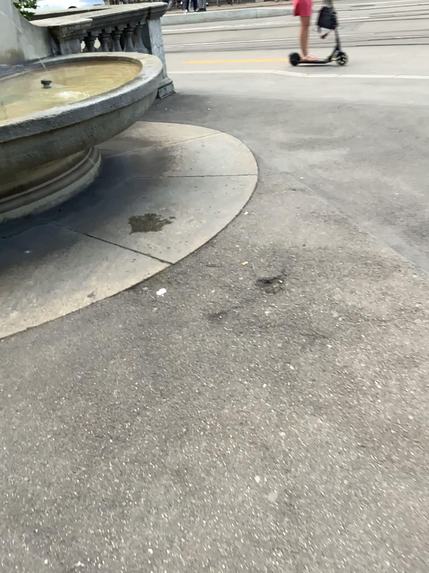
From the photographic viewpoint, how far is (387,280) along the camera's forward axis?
115 inches

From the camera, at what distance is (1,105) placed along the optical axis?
4086 mm

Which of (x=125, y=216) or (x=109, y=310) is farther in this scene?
(x=125, y=216)

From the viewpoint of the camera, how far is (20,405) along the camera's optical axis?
7.53ft

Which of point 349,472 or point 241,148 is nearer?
point 349,472

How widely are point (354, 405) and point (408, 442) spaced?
0.80ft

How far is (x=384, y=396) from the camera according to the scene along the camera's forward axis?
2188mm

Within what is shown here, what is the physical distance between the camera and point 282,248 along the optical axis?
3345mm

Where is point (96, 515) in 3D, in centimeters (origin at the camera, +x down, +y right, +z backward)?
(71, -37, -183)

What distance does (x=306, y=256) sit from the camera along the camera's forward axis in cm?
324

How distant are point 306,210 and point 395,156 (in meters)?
1.22

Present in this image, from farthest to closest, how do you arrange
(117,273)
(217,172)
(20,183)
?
(217,172) → (20,183) → (117,273)

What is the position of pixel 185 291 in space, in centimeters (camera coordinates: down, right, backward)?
(3, -15, -299)

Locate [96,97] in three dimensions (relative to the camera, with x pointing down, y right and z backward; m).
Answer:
(-1.20, -0.75, -3.63)

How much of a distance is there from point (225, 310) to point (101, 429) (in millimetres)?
903

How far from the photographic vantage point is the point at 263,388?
229 cm

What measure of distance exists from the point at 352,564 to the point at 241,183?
308 cm

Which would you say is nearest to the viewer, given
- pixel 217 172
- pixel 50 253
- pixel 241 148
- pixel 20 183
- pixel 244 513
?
pixel 244 513

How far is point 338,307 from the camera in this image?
9.02ft

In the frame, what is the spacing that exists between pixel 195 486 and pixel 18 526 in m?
0.56

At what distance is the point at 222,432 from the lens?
2.10m

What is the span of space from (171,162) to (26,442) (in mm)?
3089

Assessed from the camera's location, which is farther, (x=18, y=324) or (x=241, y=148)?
(x=241, y=148)
